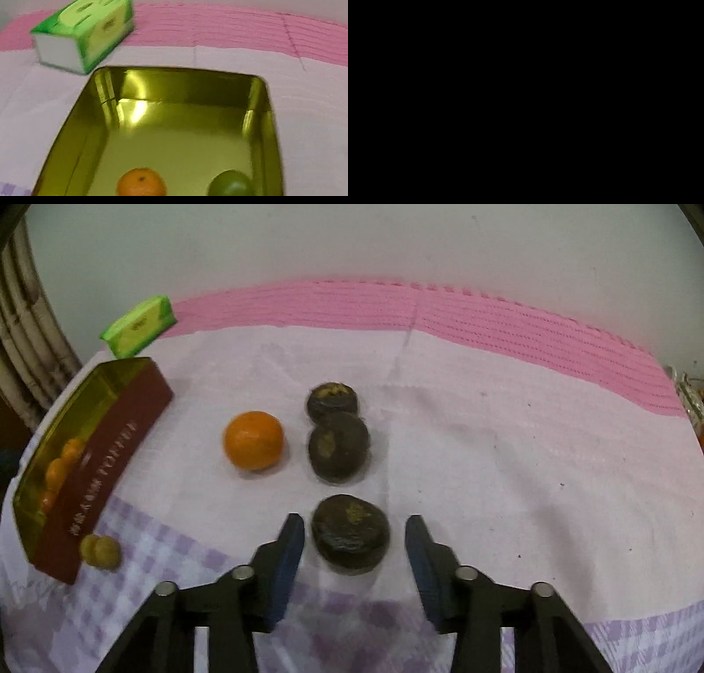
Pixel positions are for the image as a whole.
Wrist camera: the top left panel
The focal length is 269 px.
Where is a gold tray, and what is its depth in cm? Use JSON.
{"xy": [176, 130], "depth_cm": 26.9}
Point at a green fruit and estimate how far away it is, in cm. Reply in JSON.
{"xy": [229, 193], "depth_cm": 19.1}
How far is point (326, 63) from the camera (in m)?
0.349
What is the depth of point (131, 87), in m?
0.284
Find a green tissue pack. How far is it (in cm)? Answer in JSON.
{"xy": [83, 32], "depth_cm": 30.4}
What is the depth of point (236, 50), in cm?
36.4
